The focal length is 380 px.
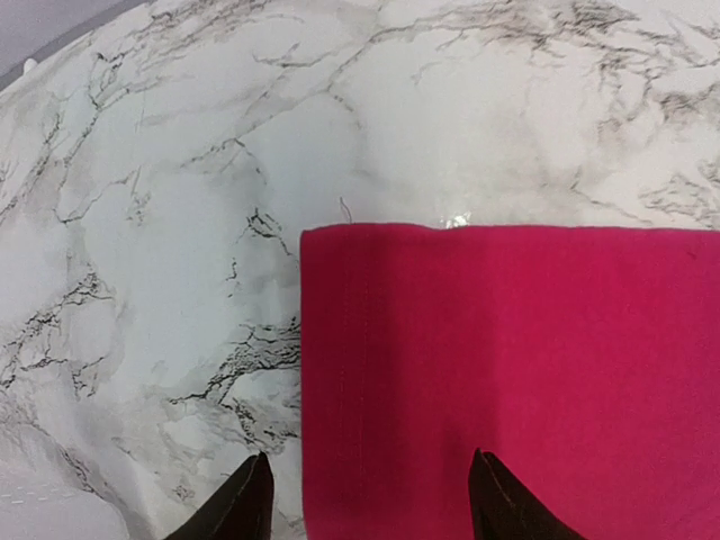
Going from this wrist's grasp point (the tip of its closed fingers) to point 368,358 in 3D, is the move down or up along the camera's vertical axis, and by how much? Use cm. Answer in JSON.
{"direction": "up", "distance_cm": 2.6}

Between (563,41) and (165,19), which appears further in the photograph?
(165,19)

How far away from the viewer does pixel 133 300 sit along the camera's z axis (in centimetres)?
13.9

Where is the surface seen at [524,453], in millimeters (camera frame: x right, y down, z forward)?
(55, 62, 116)

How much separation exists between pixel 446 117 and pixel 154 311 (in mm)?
136

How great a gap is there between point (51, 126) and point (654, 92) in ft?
1.015

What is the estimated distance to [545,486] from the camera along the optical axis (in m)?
0.114

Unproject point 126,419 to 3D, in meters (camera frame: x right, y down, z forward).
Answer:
(-0.106, 0.062, 0.136)

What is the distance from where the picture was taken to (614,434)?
4.40 inches

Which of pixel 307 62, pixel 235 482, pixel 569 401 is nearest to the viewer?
pixel 235 482

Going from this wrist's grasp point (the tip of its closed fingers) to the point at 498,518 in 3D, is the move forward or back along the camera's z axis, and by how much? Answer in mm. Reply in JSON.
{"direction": "back", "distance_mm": 24}

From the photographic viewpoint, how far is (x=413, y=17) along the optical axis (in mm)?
134

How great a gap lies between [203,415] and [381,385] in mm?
72

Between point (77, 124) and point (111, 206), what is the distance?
2.50 inches

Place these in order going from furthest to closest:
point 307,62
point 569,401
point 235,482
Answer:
point 307,62 > point 569,401 > point 235,482

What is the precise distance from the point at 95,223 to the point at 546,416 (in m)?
0.204

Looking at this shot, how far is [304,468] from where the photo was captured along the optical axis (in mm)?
127

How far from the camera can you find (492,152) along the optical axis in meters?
0.127

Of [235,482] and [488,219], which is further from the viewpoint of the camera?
[488,219]

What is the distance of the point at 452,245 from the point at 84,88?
209mm

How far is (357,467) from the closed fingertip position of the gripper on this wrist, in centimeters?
3.4

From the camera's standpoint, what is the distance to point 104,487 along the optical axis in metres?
0.136

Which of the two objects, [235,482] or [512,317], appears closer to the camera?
[235,482]

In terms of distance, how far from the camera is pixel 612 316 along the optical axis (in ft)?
0.381

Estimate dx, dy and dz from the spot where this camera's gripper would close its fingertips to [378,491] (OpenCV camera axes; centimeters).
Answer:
(0.3, 2.3, 2.9)

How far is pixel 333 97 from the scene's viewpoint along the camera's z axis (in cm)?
13.5

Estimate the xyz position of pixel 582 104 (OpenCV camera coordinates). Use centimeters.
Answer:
(8.6, -6.9, 12.4)
